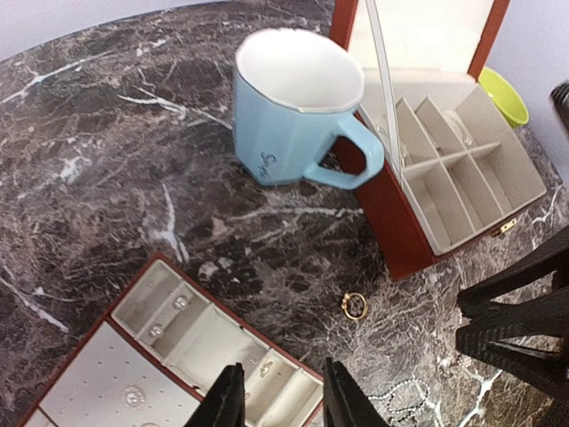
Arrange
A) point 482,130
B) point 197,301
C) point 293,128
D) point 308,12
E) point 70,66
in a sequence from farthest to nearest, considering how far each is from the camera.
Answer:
point 308,12 > point 482,130 > point 70,66 > point 197,301 > point 293,128

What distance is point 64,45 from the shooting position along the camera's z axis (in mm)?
293

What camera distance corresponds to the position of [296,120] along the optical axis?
0.544 feet

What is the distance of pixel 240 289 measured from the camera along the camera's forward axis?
224mm

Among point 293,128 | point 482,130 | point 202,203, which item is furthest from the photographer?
point 482,130

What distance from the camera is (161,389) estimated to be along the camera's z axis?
0.164 meters

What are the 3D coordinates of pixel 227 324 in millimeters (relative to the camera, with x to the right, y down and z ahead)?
(-36, 78, 206)

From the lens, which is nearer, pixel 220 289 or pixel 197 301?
pixel 197 301

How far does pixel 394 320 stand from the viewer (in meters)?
0.235

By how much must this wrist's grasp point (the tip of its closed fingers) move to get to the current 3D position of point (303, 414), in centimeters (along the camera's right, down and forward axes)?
(1.5, 8.1, 8.3)

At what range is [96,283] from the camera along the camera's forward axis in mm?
203

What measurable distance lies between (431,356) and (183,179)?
26.7cm

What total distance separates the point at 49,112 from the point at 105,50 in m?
0.109

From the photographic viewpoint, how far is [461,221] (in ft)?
0.831

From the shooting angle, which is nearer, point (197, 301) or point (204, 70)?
point (197, 301)

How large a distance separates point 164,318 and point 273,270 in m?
0.090

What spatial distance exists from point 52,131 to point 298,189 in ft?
0.839

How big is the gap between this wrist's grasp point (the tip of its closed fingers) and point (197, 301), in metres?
0.121

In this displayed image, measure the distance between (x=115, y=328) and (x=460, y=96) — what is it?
1.466 ft

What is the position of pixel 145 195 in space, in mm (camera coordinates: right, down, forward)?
(-110, -16, 238)

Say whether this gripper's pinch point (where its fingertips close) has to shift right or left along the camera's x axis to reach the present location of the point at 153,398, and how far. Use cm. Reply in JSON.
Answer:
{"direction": "left", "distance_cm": 8.2}

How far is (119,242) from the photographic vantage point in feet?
0.717

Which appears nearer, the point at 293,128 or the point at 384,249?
the point at 293,128

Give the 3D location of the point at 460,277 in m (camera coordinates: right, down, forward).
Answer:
(0.184, 0.063, 0.264)

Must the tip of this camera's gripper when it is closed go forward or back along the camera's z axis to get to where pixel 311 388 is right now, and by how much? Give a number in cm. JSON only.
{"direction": "forward", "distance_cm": 9.6}

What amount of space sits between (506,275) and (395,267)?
4.73 inches

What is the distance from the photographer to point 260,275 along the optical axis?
231 millimetres
